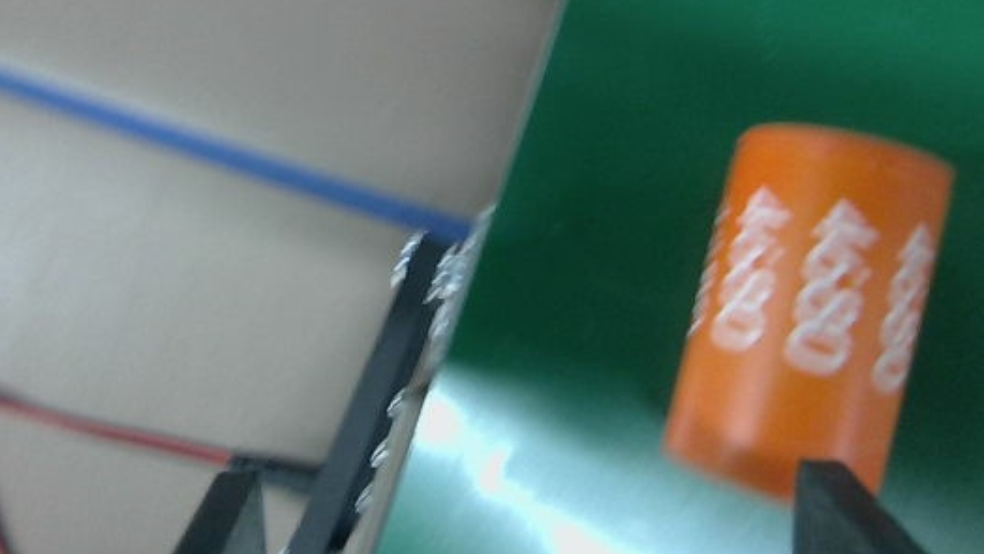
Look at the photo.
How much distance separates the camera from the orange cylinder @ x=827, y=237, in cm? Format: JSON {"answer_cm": 18.8}
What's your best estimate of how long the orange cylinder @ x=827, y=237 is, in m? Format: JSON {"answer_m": 0.080}
